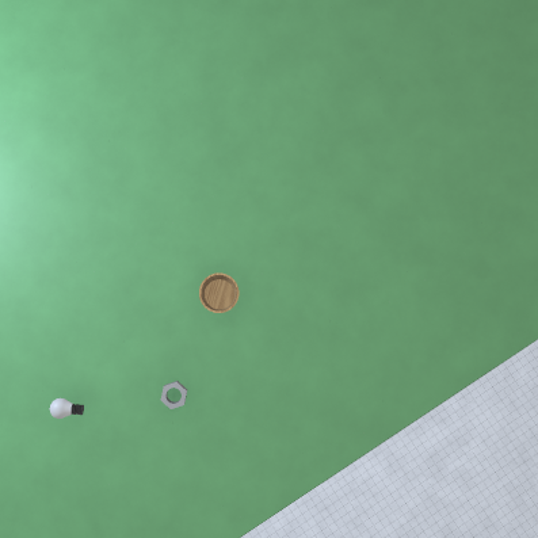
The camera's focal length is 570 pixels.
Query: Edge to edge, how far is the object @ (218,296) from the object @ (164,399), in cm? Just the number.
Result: 12.7
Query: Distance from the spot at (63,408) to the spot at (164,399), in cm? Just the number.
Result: 16.1
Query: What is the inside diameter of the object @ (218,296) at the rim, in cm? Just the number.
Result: 5.7
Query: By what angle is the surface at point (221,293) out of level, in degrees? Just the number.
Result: 0
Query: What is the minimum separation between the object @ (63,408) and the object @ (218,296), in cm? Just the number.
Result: 25.2
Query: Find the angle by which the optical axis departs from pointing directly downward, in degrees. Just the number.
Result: 7
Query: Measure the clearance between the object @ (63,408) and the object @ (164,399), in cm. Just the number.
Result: 12.5
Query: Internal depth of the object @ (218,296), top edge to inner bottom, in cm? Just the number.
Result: 5.0
